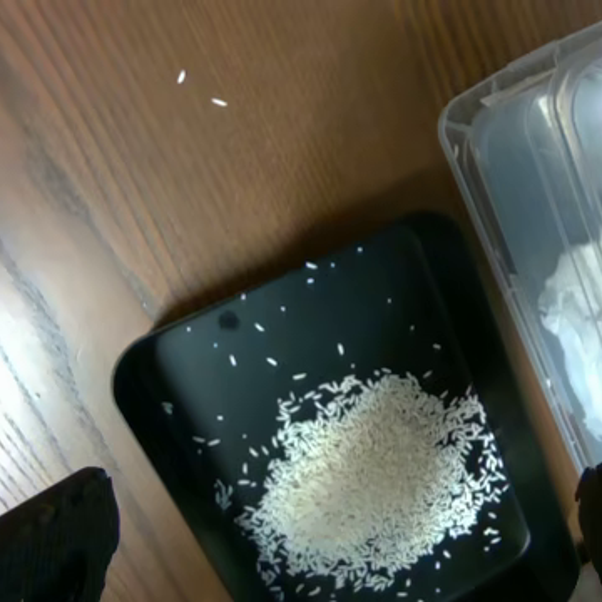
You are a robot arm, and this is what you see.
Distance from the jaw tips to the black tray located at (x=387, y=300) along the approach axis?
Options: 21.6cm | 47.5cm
21.6cm

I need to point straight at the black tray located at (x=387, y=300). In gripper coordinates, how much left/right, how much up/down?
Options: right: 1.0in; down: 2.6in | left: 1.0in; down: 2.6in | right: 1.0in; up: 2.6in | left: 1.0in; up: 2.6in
right: 1.0in; down: 2.6in

